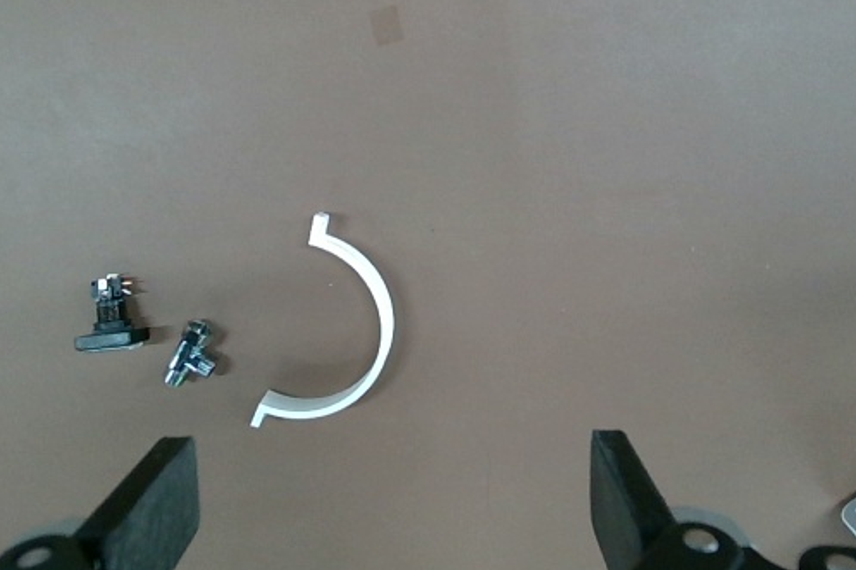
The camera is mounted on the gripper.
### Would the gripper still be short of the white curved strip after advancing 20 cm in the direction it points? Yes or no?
Yes

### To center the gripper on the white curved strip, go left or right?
Left

